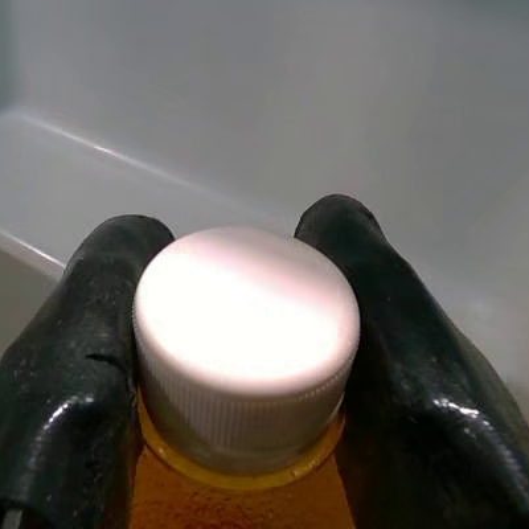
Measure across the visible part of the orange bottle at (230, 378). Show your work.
Real size ≈ 2.4 cm
Edge pixels: (142, 377), (346, 380)
Size in the image = √((346 − 142)² + (380 − 377)²) = 204 px
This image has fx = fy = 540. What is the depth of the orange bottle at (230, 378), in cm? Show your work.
Distance from the camera = focal length × real size / size in the image = 540 × 2.4 / 204 = 6.4 cm
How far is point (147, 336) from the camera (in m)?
0.06
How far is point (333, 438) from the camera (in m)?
0.07
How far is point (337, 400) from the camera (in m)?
0.06
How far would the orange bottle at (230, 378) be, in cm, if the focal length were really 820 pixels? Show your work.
Distance from the camera = focal length × real size / size in the image = 820 × 2.4 / 204 = 9.6 cm
